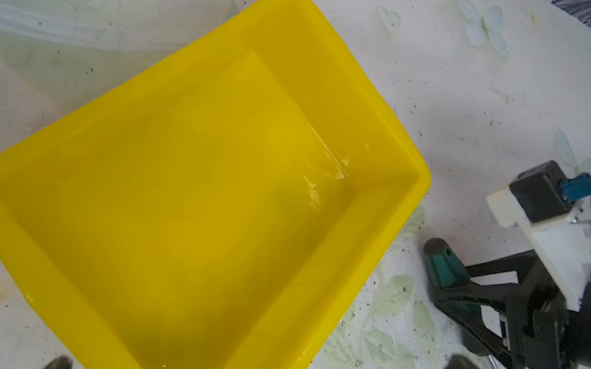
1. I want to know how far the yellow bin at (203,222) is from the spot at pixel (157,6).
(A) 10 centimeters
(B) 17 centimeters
(B) 17 centimeters
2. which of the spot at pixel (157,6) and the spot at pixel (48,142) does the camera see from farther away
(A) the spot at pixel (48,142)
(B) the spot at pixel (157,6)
(B) the spot at pixel (157,6)
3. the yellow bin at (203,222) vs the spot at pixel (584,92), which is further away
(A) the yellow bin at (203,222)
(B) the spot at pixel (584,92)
(B) the spot at pixel (584,92)
